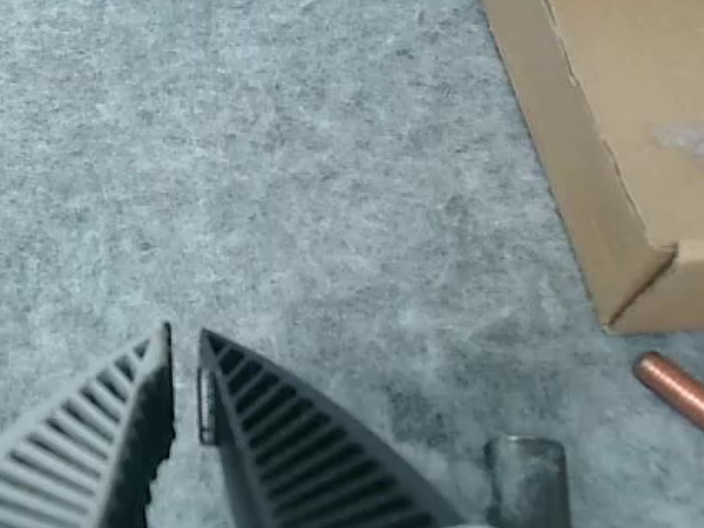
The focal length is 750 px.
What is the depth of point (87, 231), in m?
0.211
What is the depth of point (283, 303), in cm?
20.0
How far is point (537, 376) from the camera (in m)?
0.195
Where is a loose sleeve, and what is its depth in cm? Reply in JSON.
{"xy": [530, 484], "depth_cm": 17.3}
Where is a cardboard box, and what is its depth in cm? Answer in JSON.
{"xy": [550, 70], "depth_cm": 22.0}
